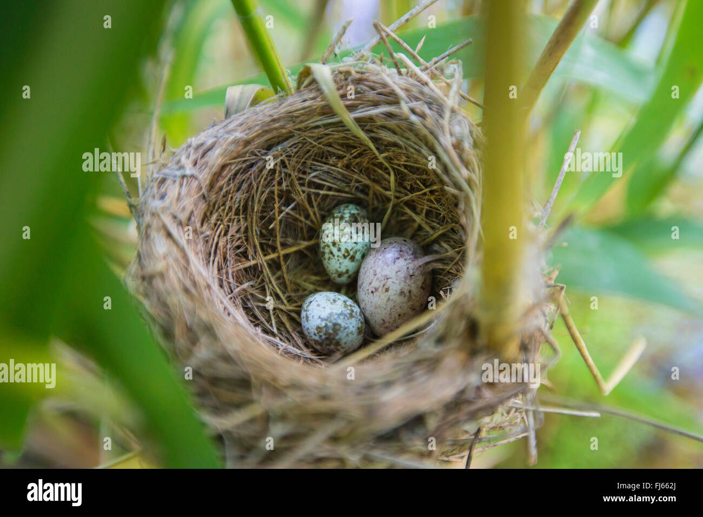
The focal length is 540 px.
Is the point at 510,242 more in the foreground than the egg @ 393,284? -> Yes
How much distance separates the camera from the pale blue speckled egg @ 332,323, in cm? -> Approximately 12.3 centimetres
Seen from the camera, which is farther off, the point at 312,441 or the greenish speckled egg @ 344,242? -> The greenish speckled egg @ 344,242
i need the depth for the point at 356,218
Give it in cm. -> Approximately 13.6 centimetres
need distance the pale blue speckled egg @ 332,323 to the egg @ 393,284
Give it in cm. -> Approximately 1.7 centimetres
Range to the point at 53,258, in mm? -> Approximately 43 millimetres
